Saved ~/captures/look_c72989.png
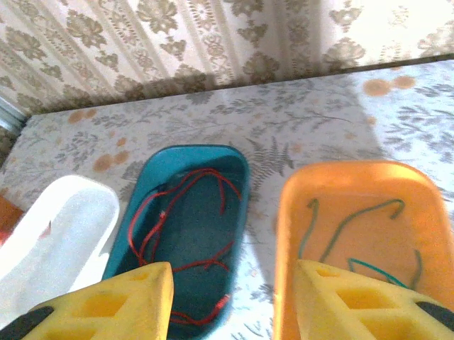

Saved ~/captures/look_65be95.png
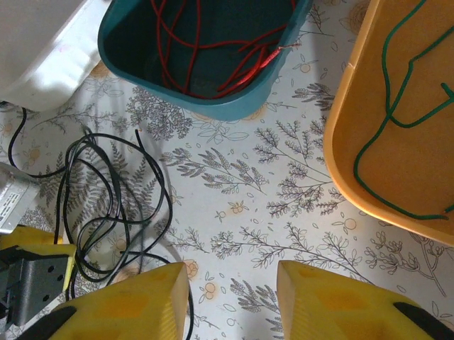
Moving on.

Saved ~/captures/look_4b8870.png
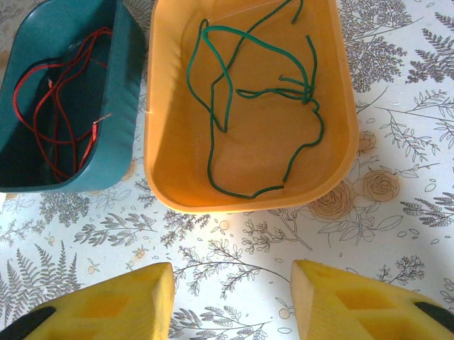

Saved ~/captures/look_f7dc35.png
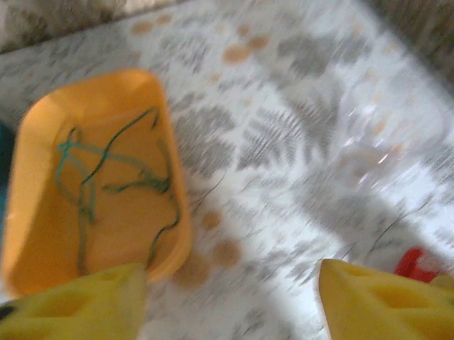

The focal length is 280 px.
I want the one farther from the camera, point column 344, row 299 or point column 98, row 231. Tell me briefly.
Probably point column 98, row 231.
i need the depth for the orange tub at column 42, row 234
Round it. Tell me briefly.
Somewhere near 28 centimeters.
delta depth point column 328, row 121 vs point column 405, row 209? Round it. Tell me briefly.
6 centimeters behind.
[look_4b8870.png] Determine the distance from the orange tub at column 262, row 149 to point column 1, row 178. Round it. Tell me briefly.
29 centimeters
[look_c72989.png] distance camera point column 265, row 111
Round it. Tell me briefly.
48 centimeters or so.
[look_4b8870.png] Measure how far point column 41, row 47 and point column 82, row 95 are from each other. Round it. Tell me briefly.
Close to 8 centimeters.
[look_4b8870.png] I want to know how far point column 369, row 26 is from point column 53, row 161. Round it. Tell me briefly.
About 39 centimeters.
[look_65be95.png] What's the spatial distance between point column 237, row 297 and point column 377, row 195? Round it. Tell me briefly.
Close to 14 centimeters.
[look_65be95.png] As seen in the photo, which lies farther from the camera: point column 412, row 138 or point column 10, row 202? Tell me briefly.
Point column 412, row 138.
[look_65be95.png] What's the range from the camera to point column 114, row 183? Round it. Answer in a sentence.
The camera is 28 centimeters from point column 114, row 183.
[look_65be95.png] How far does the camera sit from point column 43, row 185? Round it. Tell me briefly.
Estimated at 30 centimeters.
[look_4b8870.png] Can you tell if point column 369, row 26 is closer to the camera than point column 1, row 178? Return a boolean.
True
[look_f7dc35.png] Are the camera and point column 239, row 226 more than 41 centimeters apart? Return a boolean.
False
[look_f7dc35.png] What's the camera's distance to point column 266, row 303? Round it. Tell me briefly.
About 25 centimeters.
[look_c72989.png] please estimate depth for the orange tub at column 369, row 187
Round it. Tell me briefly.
Roughly 35 centimeters from the viewpoint.
